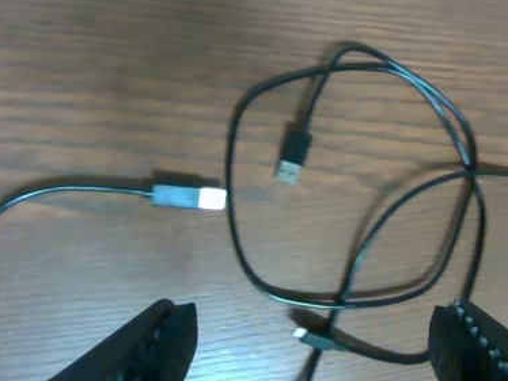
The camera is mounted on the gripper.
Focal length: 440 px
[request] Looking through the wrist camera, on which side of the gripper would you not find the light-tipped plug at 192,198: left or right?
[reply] right
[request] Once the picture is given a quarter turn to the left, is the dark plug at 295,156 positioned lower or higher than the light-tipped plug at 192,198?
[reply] higher
